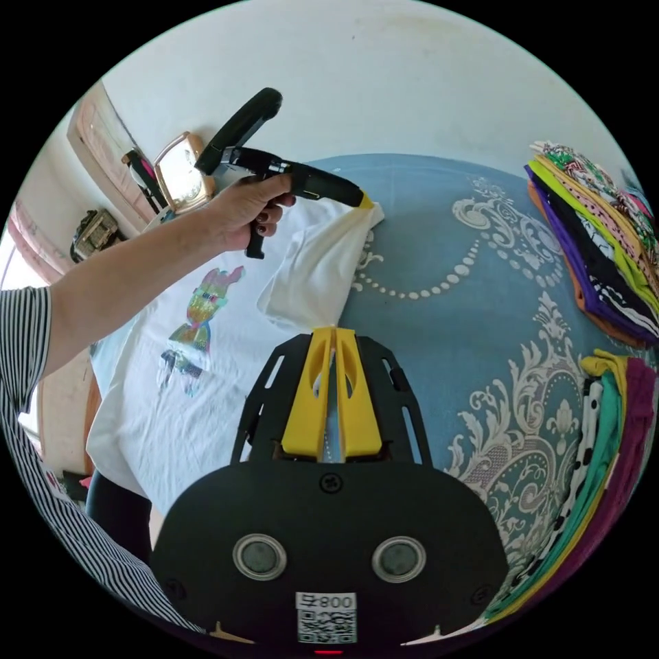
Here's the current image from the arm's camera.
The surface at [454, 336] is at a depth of 8.8 in.
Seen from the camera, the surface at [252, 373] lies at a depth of 10.9 in.
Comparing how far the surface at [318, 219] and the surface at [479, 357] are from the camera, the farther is the surface at [318, 219].
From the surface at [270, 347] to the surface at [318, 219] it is 12.2 in.
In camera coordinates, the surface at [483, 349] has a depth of 8.0 in.
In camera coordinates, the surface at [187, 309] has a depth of 15.6 in.
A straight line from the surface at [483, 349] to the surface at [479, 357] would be 0.6 in long.
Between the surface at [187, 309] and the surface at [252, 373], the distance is 11.6 in.
